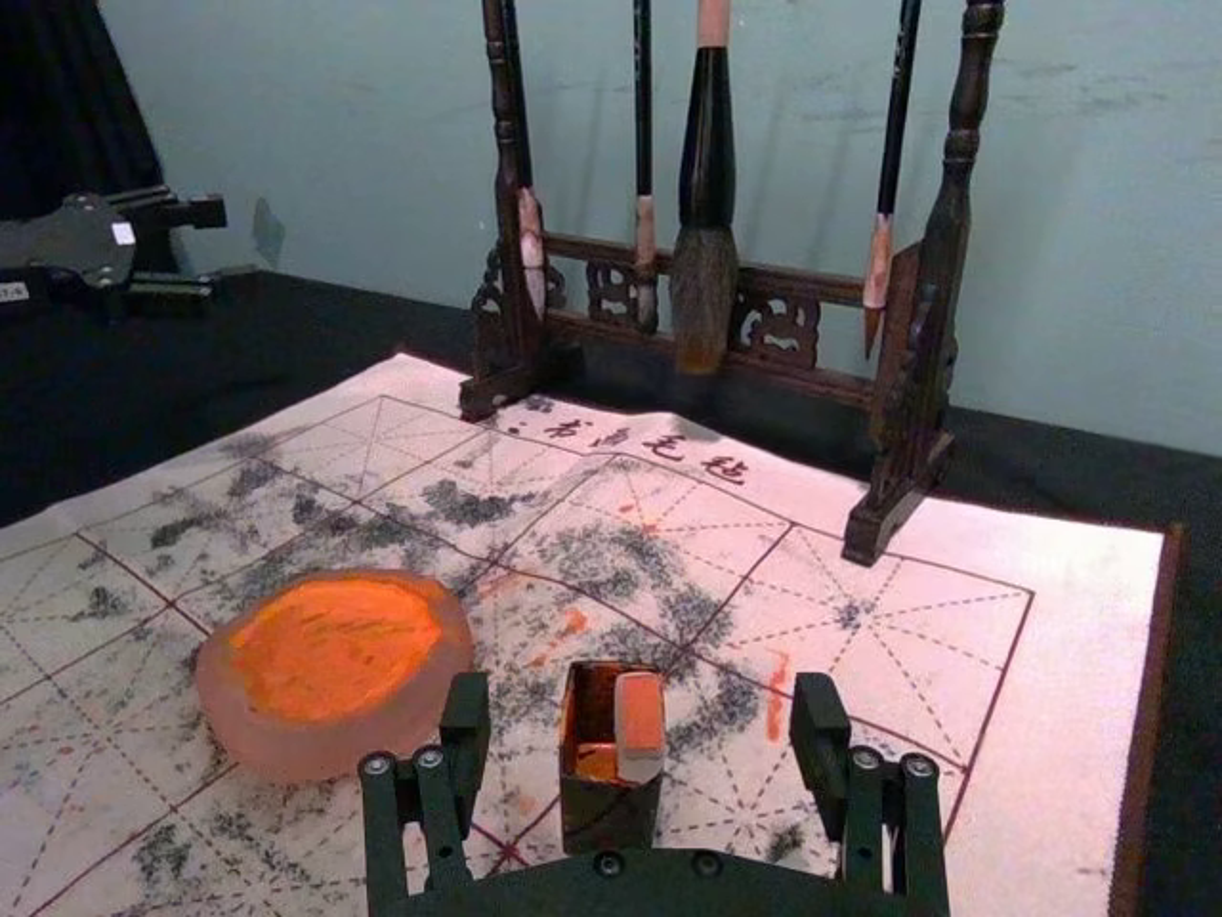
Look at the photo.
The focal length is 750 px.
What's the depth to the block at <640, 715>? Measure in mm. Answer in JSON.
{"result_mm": 180}
